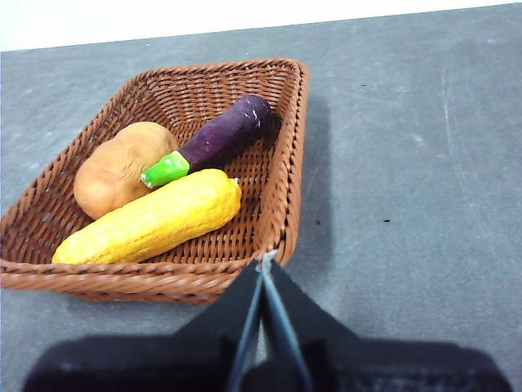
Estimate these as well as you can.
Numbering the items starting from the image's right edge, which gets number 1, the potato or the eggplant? the eggplant
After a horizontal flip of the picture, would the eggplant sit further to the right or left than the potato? left
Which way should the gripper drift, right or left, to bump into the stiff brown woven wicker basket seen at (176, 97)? left
